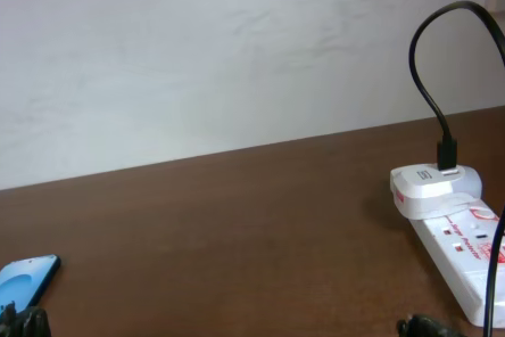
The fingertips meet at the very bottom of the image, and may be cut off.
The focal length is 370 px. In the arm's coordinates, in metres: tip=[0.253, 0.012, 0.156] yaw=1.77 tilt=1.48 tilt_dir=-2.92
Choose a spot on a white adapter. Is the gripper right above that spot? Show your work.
White adapter: at (433, 192)
Going straight down, the gripper lands: below the picture
Error right in the picture ≈ 0.160 m
Error up in the picture ≈ 0.221 m
Picture right, in the arm's axes = (cos(yaw), sin(yaw)) = (cos(1.77), sin(1.77)) = (-0.198, 0.980)
Picture up, in the arm's axes = (-sin(yaw), cos(yaw)) = (-0.980, -0.198)
Move = error right * picture right + error up * picture up = 0.160 * (-0.198, 0.980) + 0.221 * (-0.980, -0.198) = (-0.248, 0.113) m
Goal = tip + move = (0.253, 0.012) + (-0.248, 0.113) = (0.005, 0.125) m
Length of the move = sqrt((-0.248)^2 + 0.113^2) = 0.273 m
Lined up (within 0.02 m)? 0.273 >= 0.02, so no
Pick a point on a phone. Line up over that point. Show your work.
Phone: at (19, 284)
Going straight down, the gripper lands: below the picture
Error right in the picture ≈ -0.272 m
Error up in the picture ≈ 0.236 m
Picture right, in the arm's axes = (cos(yaw), sin(yaw)) = (cos(1.77), sin(1.77)) = (-0.198, 0.980)
Picture up, in the arm's axes = (-sin(yaw), cos(yaw)) = (-0.980, -0.198)
Move = error right * picture right + error up * picture up = -0.272 * (-0.198, 0.980) + 0.236 * (-0.980, -0.198) = (-0.177, -0.313) m
Goal = tip + move = (0.253, 0.012) + (-0.177, -0.313) = (0.076, -0.301) m
Length of the move = sqrt((-0.177)^2 + (-0.313)^2) = 0.360 m
Lined up to begin with (within 0.02 m)? 0.360 >= 0.02, so no
